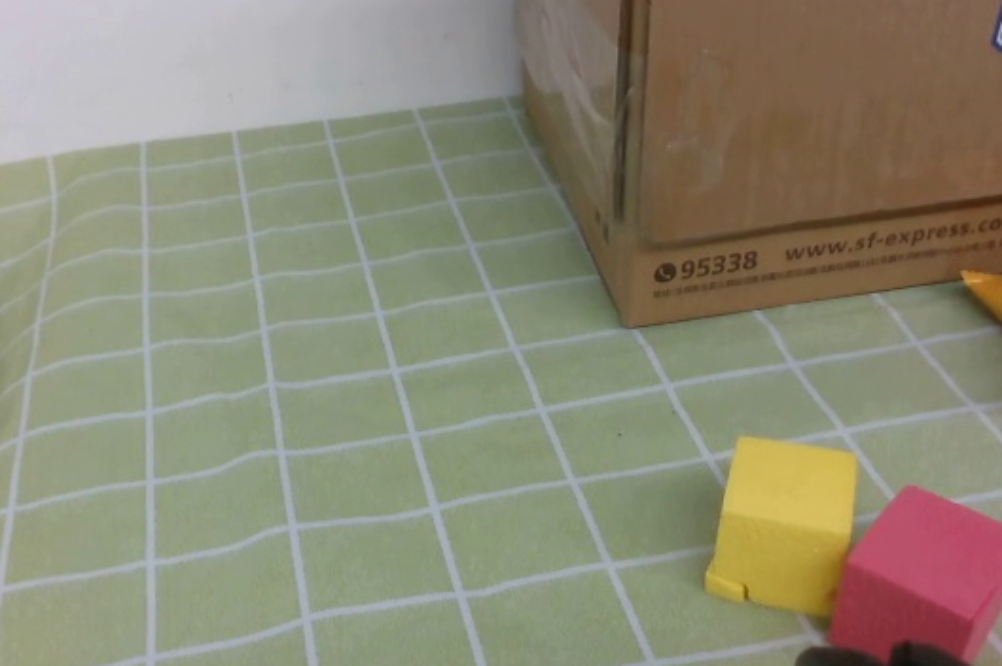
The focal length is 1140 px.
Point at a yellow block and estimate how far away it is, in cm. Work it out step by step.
Pixel: (792, 492)
Edge pixels: (768, 604), (804, 445)
Size in the image = sqrt((804 - 768)^2 + (604 - 445)^2) = 163 px
Real size ≈ 5.1 cm
Depth = focal length * real size / size in the image = 1140 * 5.1 / 163 = 35.7 cm
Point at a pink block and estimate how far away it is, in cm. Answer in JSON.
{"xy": [930, 572], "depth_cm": 31.7}
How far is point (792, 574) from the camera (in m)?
0.346
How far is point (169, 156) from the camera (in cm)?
62.6
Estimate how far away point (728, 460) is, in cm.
41.0
